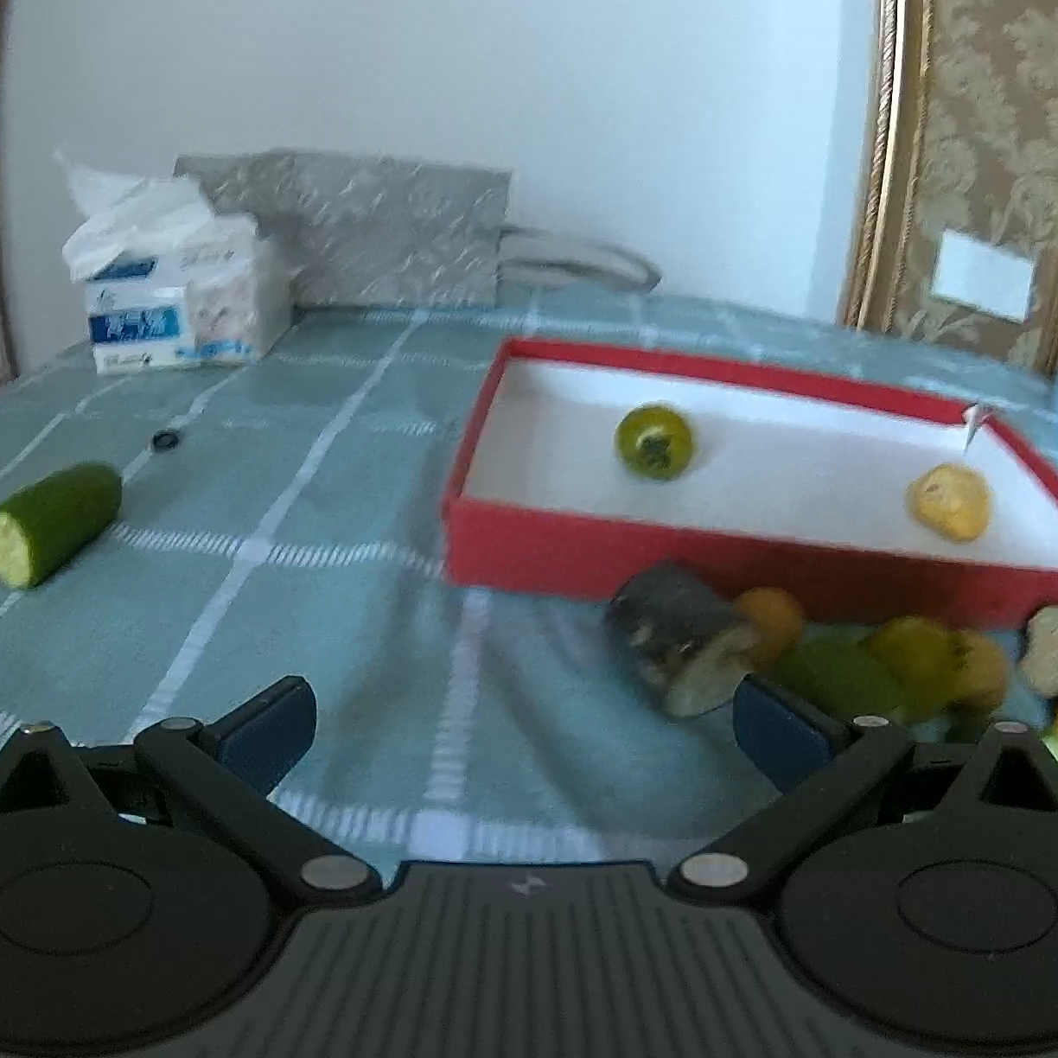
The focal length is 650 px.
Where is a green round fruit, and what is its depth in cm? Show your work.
Position in the image: (653, 440)
Opposite edges: (627, 414), (684, 470)
Size in the image = sqrt((684 - 627)^2 + (470 - 414)^2) = 80 px
Real size ≈ 3.6 cm
Depth = focal length * real size / size in the image = 650 * 3.6 / 80 = 29.2 cm
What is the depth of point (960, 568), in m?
0.200
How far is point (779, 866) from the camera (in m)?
0.061
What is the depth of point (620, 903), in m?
0.055
